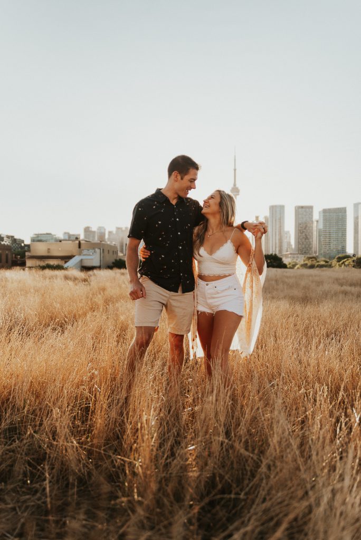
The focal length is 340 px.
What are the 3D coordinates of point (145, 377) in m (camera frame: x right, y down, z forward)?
(-0.31, 0.93, 2.98)

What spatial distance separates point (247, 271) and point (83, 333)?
2.80 meters

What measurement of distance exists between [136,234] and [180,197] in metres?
0.66

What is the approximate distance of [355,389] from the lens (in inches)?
131

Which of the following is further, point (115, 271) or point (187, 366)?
point (115, 271)

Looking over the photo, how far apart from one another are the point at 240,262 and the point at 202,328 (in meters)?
1.06

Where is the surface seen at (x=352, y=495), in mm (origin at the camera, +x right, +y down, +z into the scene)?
(829, 1091, 1649)

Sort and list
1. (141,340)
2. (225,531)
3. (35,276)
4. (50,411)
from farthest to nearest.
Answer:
1. (35,276)
2. (141,340)
3. (50,411)
4. (225,531)

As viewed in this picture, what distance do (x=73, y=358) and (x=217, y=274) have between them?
174 centimetres

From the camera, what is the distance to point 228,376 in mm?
3043

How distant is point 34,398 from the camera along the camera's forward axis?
287 centimetres

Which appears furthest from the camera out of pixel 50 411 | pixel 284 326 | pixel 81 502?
pixel 284 326

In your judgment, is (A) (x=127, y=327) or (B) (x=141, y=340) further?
(A) (x=127, y=327)

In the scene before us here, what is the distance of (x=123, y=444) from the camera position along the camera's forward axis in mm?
2182

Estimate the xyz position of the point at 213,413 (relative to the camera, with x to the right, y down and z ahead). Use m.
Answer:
(0.23, 0.99, 2.36)

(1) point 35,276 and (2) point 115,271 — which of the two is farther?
(2) point 115,271

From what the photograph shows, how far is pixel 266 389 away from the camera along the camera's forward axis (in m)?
3.06

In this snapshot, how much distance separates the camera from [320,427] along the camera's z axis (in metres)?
2.47

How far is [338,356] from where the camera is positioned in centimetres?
404

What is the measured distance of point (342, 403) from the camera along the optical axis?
10.4ft

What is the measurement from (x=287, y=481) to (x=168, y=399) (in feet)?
4.17

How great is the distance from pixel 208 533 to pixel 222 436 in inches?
25.3

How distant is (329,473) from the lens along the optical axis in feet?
6.51
